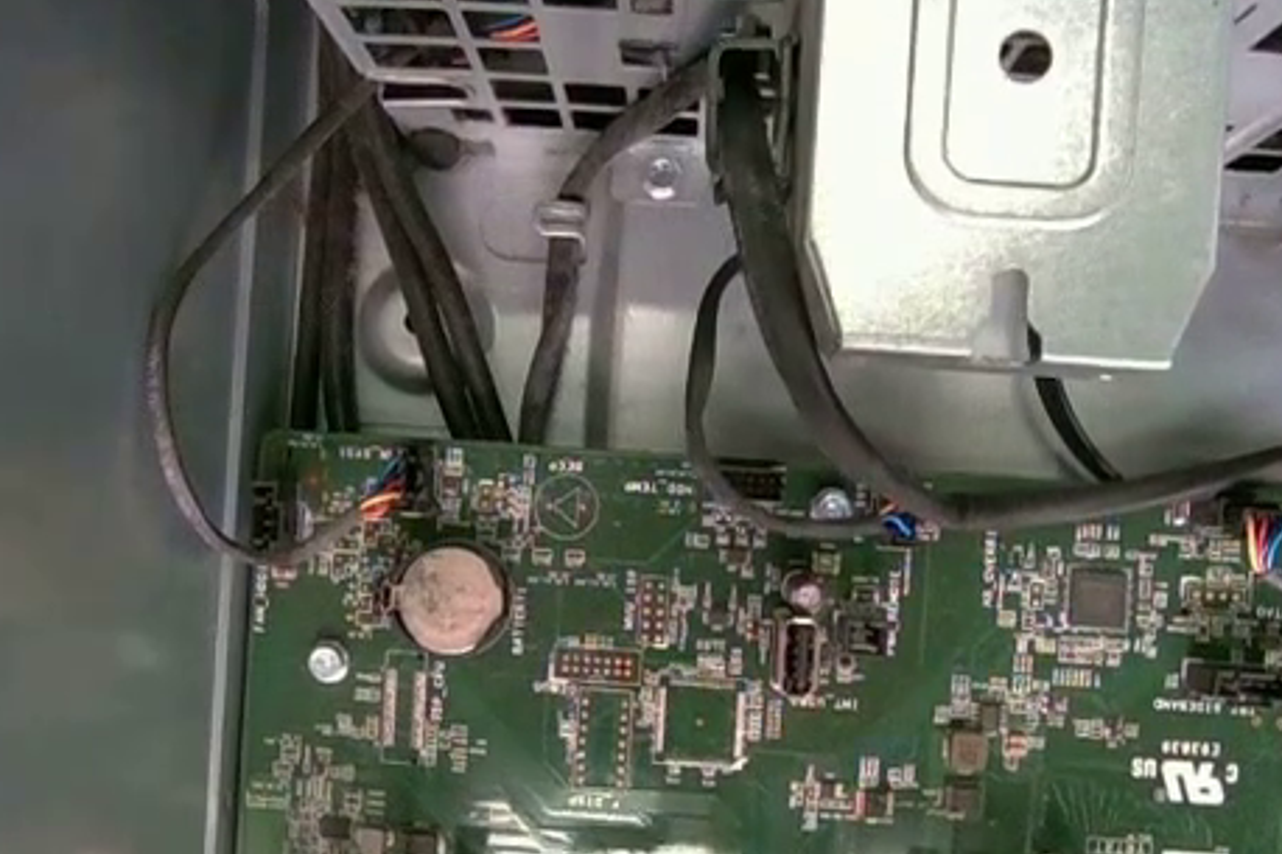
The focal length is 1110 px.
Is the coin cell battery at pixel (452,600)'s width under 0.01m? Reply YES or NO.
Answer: NO
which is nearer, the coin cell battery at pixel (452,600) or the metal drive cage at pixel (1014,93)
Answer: That would be the metal drive cage.
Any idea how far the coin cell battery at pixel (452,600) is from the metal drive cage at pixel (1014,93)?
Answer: I get 0.129m.
